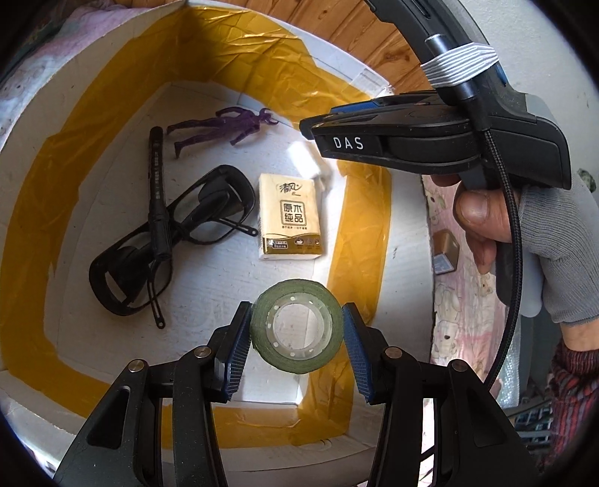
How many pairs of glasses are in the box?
One pair.
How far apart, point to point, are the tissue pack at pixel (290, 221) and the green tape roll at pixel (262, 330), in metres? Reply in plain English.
A straight line from the tissue pack at pixel (290, 221) to the green tape roll at pixel (262, 330) would be 0.105 m long.
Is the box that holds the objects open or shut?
It is open.
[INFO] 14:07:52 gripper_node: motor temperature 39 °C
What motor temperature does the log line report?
The log line reports a motor temperature of 39 °C.
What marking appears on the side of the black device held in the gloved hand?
The letters "DAS" are printed on it in white.
